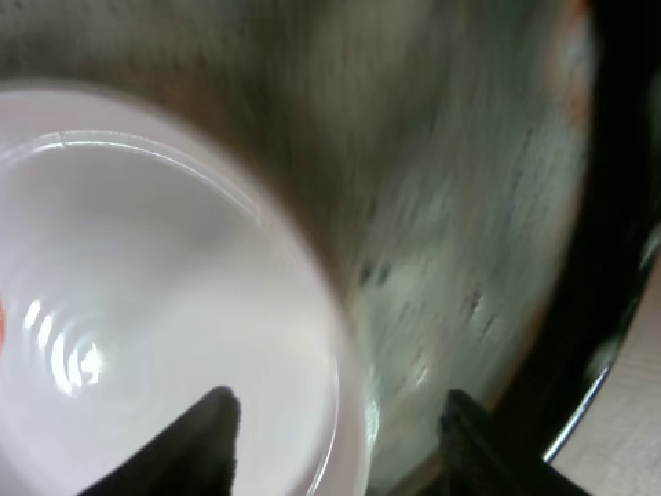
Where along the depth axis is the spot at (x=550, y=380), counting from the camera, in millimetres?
130
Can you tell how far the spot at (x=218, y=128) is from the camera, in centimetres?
13.6
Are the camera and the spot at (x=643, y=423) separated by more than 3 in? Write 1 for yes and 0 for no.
1
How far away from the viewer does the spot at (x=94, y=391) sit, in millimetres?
162
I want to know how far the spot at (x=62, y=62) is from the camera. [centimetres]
14.3
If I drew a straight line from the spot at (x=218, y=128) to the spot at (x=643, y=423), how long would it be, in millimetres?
155
